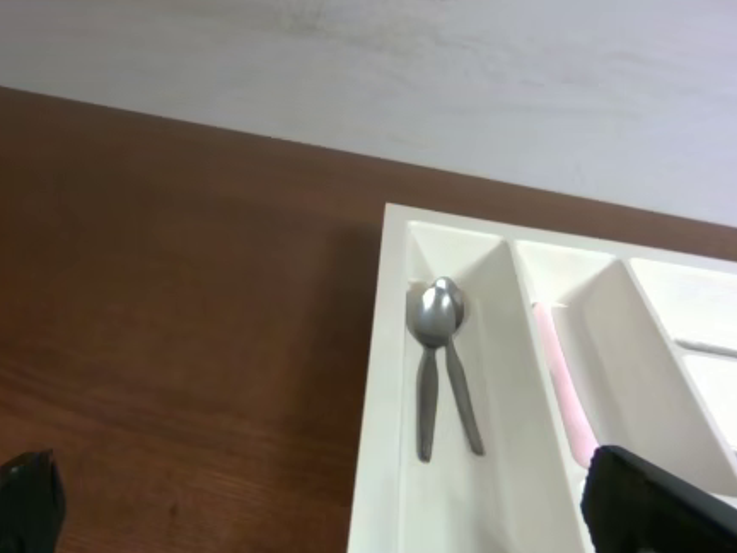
How far from the camera would you say the point at 210,366 is? Answer: 323 mm
From where this photo was taken, how far away is the point at 265,50? Answer: 572 mm
Need depth of the point at 280,478 from the camera. Answer: 270 mm
What depth would a depth sensor at the camera report for the point at 243,362? Answer: 330 mm
does the camera sit more than 300 mm from the point at 575,197
True or false? Answer: true
Say how far the point at 280,478 is from the point at 575,197. Answer: 470 mm
Tell me how far into the scene the point at 200,69 sits, measured from the camera. Answer: 590 mm
